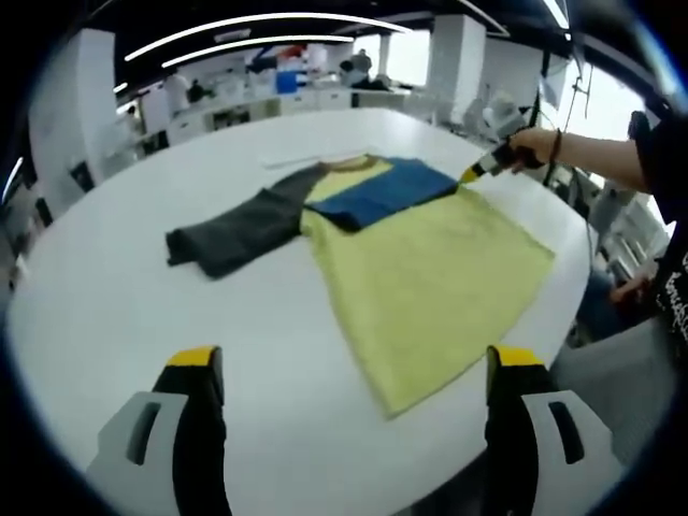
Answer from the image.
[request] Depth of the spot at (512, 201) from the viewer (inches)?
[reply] The camera is 15.9 in from the spot at (512, 201).
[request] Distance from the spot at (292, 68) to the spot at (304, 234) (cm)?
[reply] Close to 617.5 cm.
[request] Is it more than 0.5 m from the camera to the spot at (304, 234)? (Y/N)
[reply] N
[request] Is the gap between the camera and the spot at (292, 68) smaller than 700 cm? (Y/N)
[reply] Y
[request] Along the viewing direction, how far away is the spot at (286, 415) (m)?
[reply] I'd estimate 0.139 m.
